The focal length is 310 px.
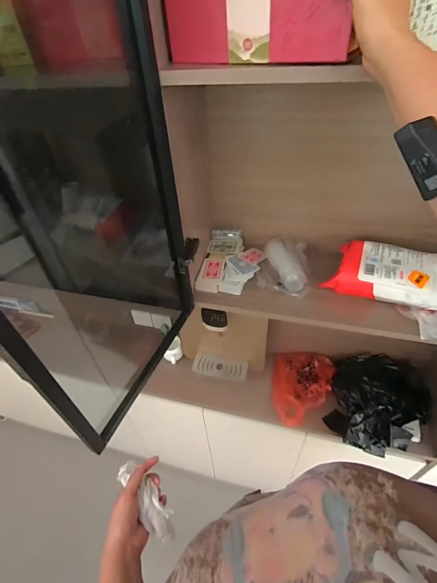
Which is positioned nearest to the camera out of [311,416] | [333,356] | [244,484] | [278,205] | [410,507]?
[410,507]

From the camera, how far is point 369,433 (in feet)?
3.241

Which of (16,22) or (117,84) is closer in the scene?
(117,84)

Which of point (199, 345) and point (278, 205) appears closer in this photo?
point (278, 205)

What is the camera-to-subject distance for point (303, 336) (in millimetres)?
1202

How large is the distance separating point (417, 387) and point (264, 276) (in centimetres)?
69.0

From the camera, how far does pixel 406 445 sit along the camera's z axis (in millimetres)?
991

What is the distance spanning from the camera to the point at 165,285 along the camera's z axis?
848mm

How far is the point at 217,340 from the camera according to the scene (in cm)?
120.2

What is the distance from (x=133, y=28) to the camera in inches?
14.84

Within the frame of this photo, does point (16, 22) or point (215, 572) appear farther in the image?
point (16, 22)

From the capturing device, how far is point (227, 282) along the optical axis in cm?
78.2

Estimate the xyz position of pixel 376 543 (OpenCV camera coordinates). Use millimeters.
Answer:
(106, 168, 220)

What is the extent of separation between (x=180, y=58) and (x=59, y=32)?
253 millimetres

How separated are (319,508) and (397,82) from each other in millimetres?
413

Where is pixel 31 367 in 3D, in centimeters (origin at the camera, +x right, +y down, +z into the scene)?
(-21.4, 8.7, 35.4)

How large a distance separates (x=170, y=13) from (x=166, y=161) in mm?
197

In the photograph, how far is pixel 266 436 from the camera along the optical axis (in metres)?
1.498

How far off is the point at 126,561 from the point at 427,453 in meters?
0.921

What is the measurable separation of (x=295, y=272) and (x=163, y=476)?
1.099 meters

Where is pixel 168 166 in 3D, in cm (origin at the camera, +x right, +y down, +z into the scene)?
(-8.5, -21.2, 51.0)

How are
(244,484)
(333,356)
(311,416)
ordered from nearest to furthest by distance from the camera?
(311,416) → (333,356) → (244,484)

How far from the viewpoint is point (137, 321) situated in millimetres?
1270
